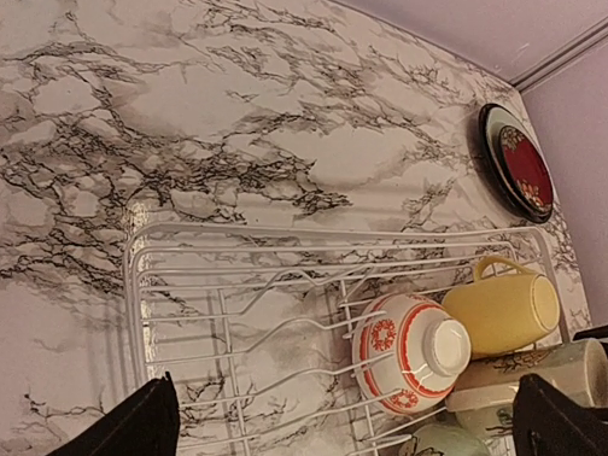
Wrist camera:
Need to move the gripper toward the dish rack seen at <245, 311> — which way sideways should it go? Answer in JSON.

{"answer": "left"}

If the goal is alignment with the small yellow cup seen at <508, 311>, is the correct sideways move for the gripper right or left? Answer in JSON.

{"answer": "right"}

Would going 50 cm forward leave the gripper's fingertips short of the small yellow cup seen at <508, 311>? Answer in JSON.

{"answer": false}

